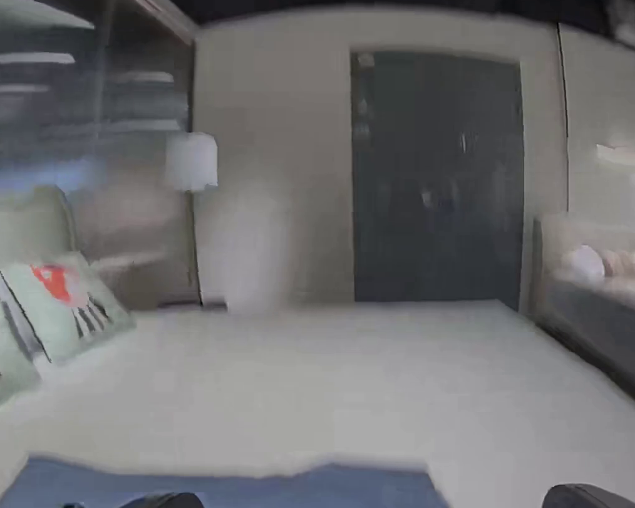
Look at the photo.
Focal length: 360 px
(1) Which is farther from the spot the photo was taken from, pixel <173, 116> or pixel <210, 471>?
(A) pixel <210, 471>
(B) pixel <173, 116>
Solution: B
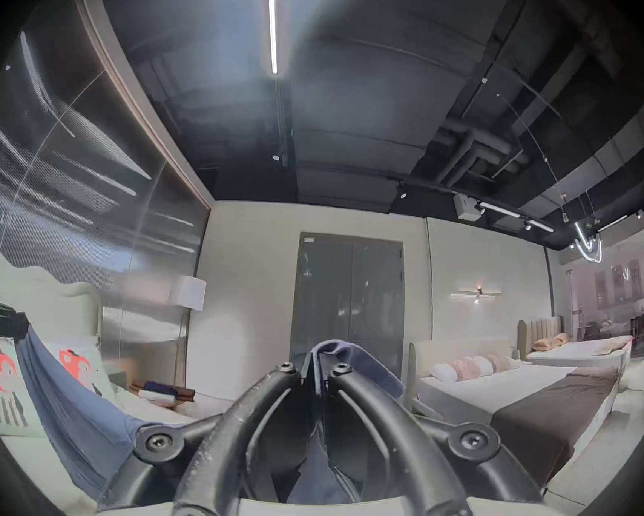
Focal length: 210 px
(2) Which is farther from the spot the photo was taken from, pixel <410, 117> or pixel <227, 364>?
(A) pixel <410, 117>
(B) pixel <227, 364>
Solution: B
